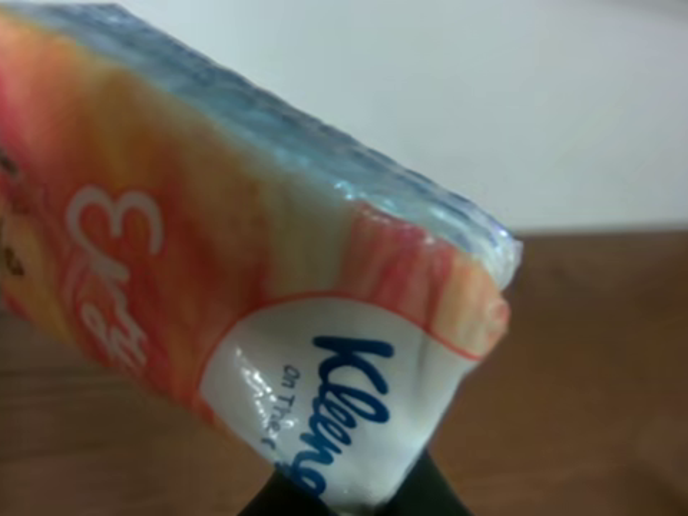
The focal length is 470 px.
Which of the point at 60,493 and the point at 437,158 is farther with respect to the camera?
the point at 437,158

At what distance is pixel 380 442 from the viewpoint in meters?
0.062

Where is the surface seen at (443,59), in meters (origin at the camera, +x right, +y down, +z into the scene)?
(0.093, -0.186, 0.432)

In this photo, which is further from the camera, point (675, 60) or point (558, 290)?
point (558, 290)

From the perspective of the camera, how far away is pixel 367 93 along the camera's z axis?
440 mm

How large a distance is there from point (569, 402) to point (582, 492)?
105mm

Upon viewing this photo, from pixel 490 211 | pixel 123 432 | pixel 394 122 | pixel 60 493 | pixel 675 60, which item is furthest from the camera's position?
pixel 490 211

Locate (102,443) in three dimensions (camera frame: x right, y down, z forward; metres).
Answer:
(-0.208, 0.160, 0.402)

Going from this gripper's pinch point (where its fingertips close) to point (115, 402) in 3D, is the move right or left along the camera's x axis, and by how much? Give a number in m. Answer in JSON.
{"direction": "left", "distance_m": 0.209}

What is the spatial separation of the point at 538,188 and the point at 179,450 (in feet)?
1.860

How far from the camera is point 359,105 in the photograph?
0.448 metres

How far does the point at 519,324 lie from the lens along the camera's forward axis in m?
0.621

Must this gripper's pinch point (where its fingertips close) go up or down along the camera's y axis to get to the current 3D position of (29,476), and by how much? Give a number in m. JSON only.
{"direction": "down", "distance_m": 0.141}

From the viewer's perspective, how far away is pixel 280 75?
39.8 centimetres

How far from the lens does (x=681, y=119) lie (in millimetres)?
627

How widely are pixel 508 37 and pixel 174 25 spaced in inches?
11.66

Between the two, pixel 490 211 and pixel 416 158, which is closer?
pixel 416 158

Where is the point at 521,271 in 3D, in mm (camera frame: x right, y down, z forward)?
(262, 20, 682)

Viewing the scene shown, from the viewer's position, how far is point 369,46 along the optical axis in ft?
1.308

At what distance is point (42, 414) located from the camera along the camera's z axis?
40.2cm

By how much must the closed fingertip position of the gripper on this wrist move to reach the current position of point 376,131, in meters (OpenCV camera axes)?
(0.032, -0.166, 0.388)

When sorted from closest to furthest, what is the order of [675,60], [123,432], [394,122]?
[123,432] < [394,122] < [675,60]

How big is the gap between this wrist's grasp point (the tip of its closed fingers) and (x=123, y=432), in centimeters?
39.1

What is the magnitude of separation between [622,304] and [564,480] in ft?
1.072

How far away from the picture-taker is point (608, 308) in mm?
691
